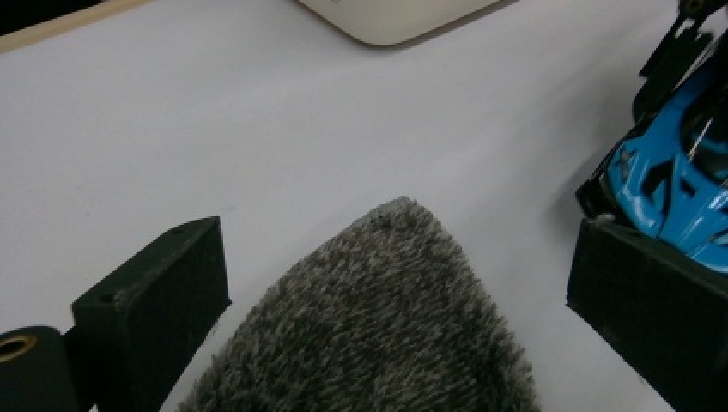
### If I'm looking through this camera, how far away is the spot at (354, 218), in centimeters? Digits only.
17.7

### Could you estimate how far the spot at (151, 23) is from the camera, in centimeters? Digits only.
31.0

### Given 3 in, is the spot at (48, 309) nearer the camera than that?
no

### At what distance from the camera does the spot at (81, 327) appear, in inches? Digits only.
2.3

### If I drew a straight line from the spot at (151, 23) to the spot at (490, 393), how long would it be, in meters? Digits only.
0.360

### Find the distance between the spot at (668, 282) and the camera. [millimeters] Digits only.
70

